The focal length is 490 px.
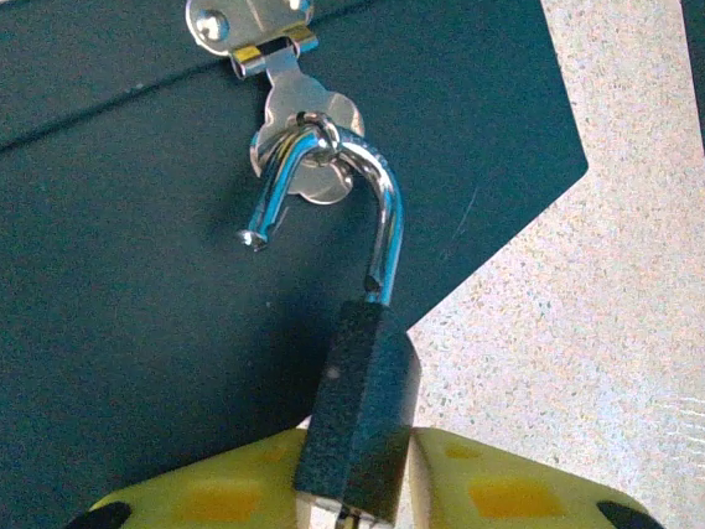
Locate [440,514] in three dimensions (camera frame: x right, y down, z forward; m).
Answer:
(0.012, 0.033, 0.063)

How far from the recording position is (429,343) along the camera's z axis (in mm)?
268

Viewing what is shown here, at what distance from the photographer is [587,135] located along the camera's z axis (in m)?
0.34

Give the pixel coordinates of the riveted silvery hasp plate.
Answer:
(248, 6)

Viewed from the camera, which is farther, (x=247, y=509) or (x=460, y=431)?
(x=460, y=431)

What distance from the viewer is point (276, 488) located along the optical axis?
6.8 cm

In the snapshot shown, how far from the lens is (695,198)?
432 mm

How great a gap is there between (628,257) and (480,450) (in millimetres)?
357

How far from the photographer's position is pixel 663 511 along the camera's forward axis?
1.364 ft

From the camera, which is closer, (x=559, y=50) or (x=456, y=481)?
(x=456, y=481)

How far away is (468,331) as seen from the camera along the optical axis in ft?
0.93

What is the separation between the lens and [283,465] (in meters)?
0.07

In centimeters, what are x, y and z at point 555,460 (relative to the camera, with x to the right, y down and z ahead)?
(14.1, 13.6, 33.3)

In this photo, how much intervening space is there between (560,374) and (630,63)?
9.56 inches

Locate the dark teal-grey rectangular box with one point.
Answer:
(102, 279)

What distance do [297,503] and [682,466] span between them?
0.49m

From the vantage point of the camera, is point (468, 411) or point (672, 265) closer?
point (468, 411)

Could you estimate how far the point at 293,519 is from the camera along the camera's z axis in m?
0.07

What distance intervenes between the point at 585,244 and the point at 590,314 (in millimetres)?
51
